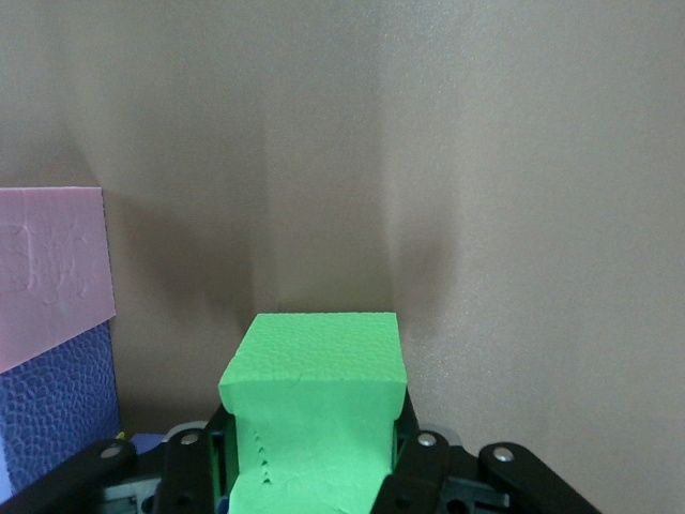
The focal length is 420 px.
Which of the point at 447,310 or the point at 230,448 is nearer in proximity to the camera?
the point at 230,448

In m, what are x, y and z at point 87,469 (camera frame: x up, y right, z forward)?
(-0.050, -0.063, 0.100)

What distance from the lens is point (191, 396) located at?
198 mm

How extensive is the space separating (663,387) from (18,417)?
0.257 meters

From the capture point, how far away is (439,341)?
183 millimetres

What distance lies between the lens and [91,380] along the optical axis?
18.3cm

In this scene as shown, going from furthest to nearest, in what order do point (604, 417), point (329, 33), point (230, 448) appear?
1. point (604, 417)
2. point (329, 33)
3. point (230, 448)

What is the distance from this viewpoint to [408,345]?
0.607 ft

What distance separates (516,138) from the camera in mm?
166

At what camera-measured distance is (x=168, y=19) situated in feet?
0.550

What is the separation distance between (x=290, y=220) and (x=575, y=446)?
164mm

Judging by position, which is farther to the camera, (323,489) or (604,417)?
(604,417)

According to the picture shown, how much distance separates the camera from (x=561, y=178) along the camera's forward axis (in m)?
0.167

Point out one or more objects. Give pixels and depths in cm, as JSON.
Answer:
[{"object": "green block", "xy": [317, 376], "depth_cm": 12.6}]

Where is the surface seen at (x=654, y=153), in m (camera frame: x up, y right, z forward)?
(0.043, 0.122, 0.163)

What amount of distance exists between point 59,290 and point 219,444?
0.305 feet

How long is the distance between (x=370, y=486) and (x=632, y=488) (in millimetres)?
140

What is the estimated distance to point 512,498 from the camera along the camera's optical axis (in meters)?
0.096
